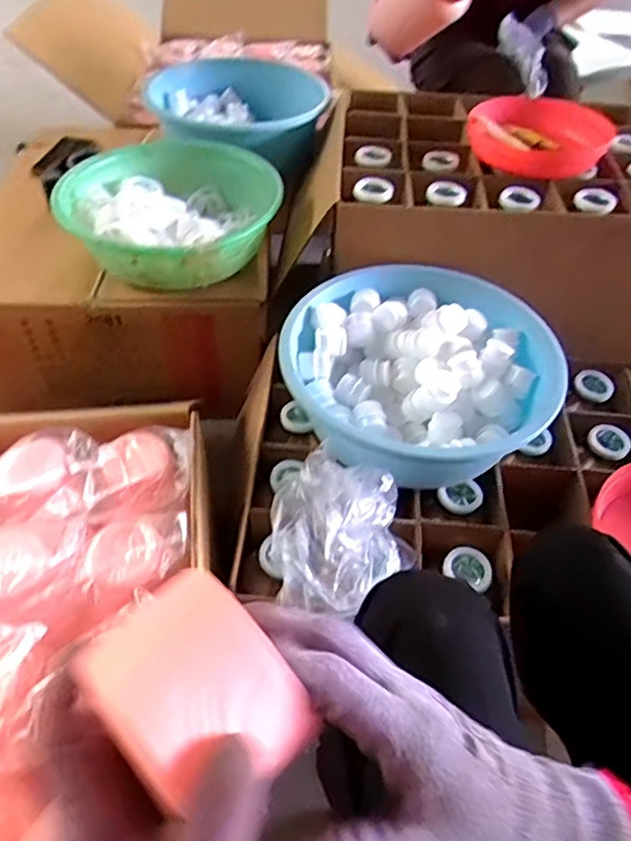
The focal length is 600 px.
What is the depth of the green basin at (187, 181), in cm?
102.9
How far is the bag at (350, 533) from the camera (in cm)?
71.4
